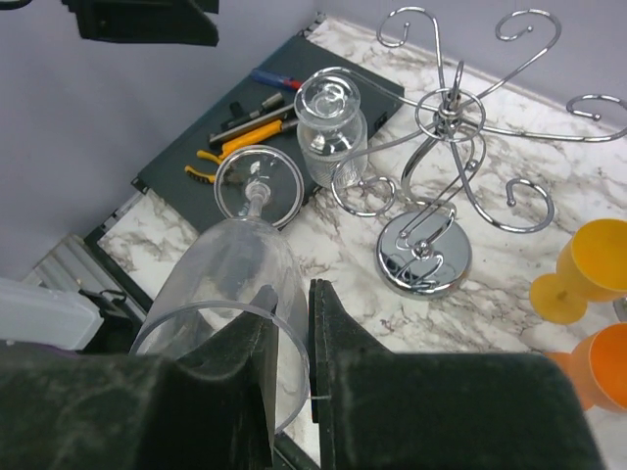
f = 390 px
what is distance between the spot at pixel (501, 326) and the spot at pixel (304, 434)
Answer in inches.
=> 12.5in
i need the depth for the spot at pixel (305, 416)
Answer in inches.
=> 21.2in
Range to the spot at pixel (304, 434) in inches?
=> 20.9in
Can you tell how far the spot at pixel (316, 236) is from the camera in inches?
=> 25.7in
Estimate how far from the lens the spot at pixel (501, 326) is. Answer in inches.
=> 21.4in
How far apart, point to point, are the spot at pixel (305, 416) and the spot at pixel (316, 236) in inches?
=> 11.0in
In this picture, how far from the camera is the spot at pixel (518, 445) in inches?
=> 1.1in
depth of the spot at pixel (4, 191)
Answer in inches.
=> 24.1in
